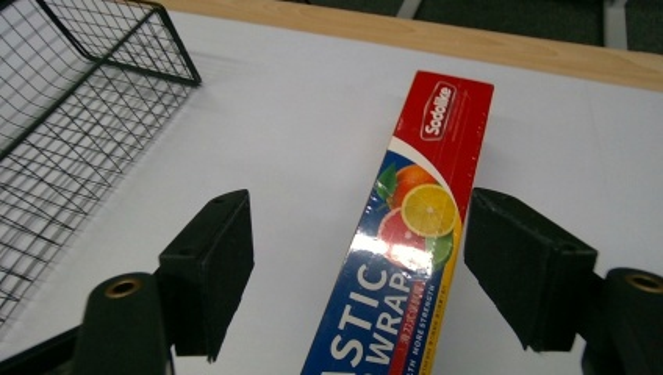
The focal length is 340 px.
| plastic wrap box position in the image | [407, 235] |
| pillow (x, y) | no pillow in this image |
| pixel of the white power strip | not in frame |
